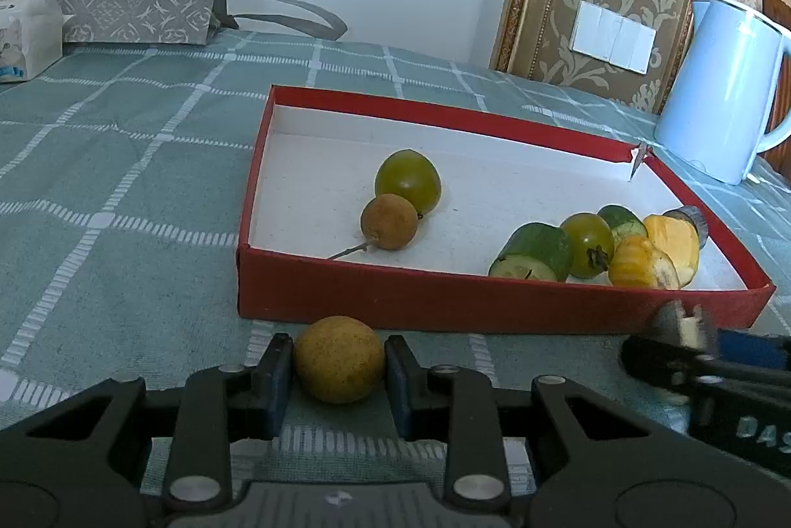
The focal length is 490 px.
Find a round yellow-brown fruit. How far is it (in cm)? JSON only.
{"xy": [338, 359], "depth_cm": 13.8}
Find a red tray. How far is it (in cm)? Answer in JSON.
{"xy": [472, 301], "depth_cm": 18.1}
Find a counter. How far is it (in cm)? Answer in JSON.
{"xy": [19, 252], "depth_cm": 18.9}
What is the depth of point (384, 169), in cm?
24.6
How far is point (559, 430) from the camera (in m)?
0.071
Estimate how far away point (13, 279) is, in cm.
17.4
